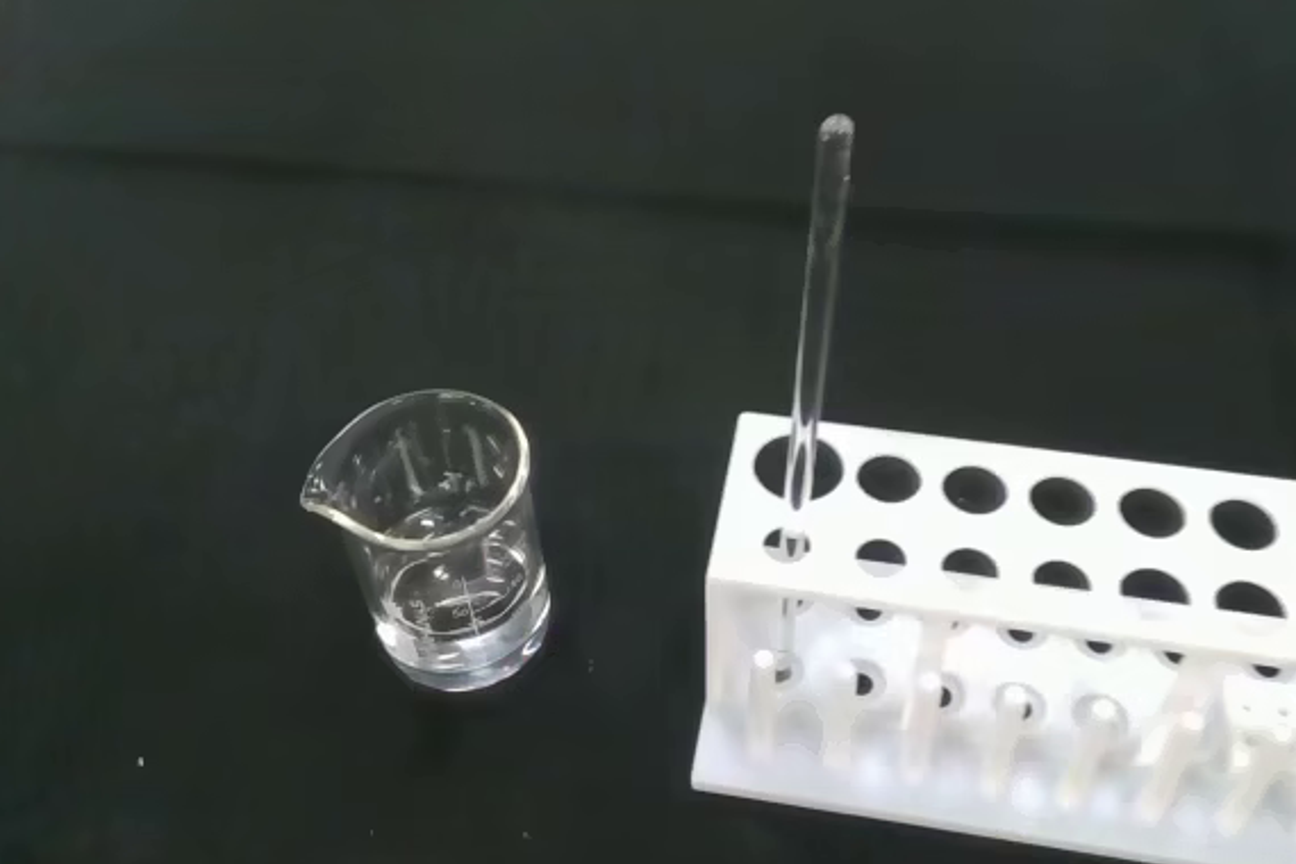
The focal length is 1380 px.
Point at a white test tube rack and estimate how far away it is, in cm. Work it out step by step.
Position in the image: (1222, 728)
Opposite edges: (1043, 844), (1094, 458)
Size in the image = √((1094 - 1043)² + (844 - 458)²) = 389 px
Actual size ≈ 13.2 cm
Distance from the camera = focal length × actual size / size in the image = 1380 × 13.2 / 389 = 46.8 cm
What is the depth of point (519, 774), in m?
0.491
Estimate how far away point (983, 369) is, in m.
0.616
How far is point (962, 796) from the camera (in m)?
0.480
